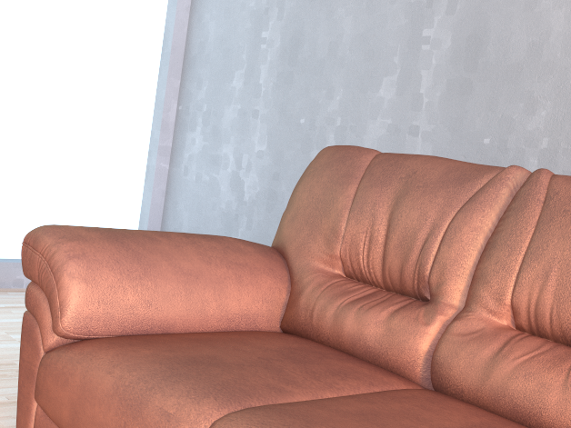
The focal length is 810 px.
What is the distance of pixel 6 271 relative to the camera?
163 inches

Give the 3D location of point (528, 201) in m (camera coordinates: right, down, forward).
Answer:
(0.55, -0.03, 1.82)

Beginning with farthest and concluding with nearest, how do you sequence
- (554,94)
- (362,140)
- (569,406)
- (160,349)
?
(362,140)
(554,94)
(160,349)
(569,406)

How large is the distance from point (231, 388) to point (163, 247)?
0.61 metres

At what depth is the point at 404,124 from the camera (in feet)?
11.1

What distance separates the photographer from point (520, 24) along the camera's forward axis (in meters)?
2.99

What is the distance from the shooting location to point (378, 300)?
198 cm

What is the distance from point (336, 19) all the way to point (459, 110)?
855mm

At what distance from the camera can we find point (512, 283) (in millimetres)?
1739

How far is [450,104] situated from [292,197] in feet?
3.67

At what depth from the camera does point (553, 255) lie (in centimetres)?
169

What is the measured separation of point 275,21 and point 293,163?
0.74 m

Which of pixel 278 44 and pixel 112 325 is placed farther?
pixel 278 44

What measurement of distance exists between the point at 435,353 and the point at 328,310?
1.10 ft

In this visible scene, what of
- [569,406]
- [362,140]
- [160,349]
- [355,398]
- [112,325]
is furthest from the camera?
[362,140]

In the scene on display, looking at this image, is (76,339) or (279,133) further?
(279,133)

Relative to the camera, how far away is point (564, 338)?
167 cm

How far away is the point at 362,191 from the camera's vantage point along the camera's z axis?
2.15 meters

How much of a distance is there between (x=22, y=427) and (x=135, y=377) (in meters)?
0.52

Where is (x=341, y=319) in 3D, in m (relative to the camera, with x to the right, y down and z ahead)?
(0.14, 0.26, 1.96)

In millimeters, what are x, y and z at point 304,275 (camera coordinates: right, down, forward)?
(50, 168, 2177)

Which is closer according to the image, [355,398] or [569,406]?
[569,406]

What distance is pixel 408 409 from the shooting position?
1554 mm
